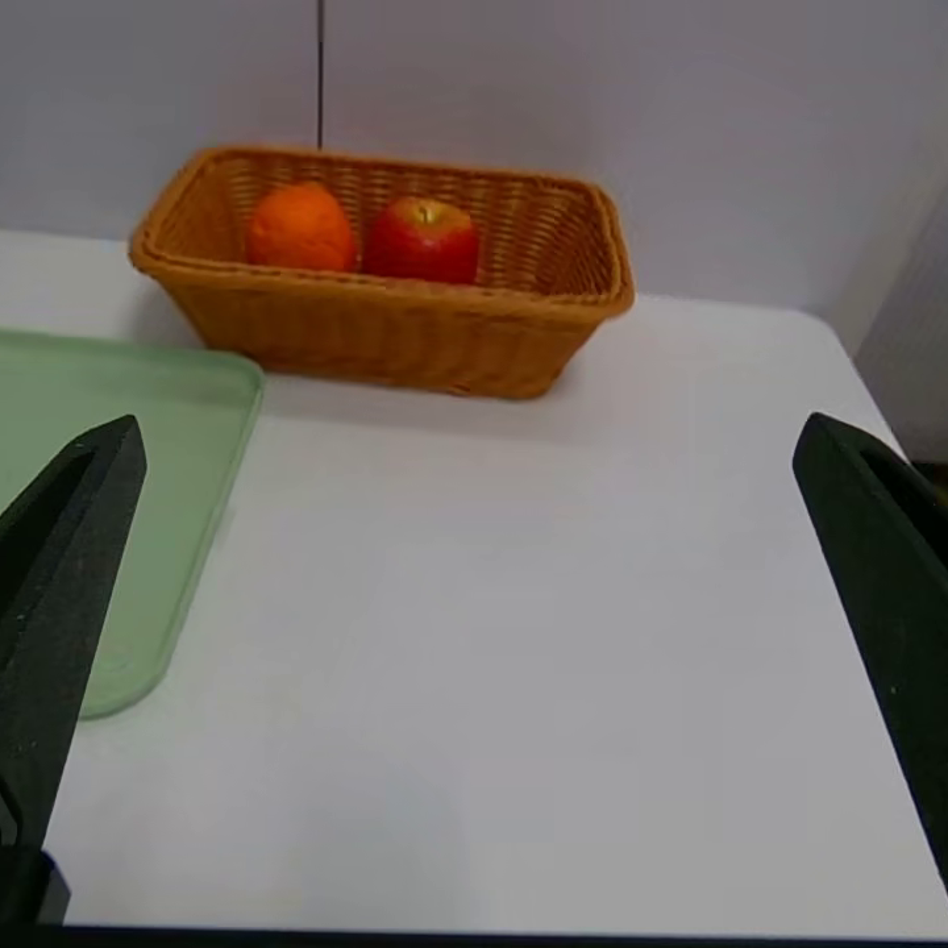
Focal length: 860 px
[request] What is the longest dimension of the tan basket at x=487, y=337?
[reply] It's 28.0 centimetres long.
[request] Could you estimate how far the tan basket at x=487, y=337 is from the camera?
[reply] 49.6 centimetres, roughly.
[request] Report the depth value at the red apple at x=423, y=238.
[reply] The depth is 53.5 centimetres.
